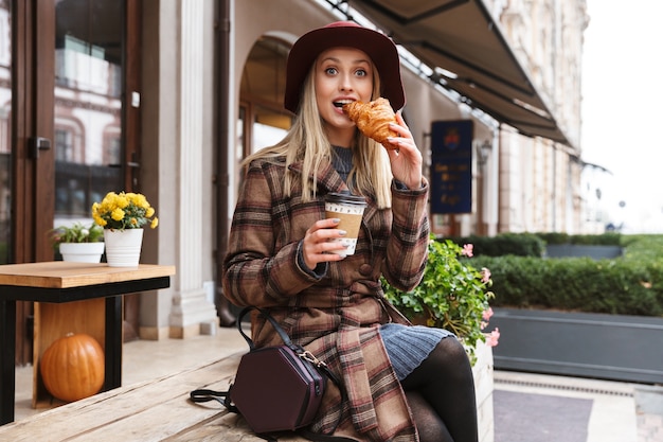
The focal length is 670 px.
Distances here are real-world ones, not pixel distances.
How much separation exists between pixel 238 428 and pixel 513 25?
68.6 ft

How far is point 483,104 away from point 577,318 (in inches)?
377

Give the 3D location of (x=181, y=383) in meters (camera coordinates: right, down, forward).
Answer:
(-0.59, 0.64, 2.63)

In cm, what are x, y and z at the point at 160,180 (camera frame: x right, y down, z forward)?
(-162, -38, 636)

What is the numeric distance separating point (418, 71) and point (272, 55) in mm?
5770

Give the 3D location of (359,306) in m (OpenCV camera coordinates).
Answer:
(0.09, 0.27, 2.11)

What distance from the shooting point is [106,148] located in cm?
607

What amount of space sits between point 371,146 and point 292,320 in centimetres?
66

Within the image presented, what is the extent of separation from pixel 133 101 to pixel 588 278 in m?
4.65

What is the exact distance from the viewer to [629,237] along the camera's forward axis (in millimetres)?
20406

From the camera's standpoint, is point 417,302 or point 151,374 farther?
point 151,374

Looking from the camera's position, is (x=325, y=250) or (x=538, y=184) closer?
(x=325, y=250)

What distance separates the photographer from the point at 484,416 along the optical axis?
139 inches

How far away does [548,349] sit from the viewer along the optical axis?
6.04 m

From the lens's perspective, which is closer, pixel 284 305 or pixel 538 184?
pixel 284 305

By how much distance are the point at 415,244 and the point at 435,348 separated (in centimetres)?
34

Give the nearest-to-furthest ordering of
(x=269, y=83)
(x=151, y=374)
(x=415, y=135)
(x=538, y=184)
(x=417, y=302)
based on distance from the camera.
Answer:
1. (x=417, y=302)
2. (x=151, y=374)
3. (x=269, y=83)
4. (x=415, y=135)
5. (x=538, y=184)

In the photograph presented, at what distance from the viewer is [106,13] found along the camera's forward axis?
608cm

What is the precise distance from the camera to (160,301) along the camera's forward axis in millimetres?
6398

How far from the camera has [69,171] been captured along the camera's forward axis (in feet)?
18.2

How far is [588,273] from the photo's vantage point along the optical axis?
21.1 ft

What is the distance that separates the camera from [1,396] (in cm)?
334

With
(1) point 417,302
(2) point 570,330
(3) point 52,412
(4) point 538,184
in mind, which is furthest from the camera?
(4) point 538,184
